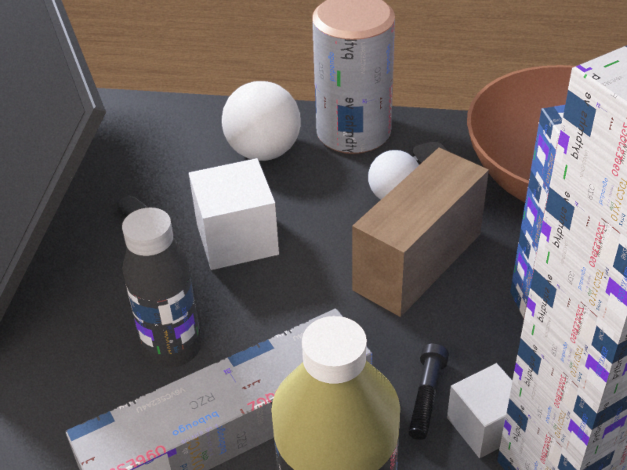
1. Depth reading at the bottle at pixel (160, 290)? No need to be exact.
23 in
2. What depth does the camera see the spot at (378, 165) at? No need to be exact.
29 in
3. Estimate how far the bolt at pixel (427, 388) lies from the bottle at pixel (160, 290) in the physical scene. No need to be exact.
7 in
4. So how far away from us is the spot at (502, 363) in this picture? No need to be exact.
25 in
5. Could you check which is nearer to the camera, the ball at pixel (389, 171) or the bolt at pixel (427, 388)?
the bolt
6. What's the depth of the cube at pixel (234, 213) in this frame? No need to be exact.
27 in
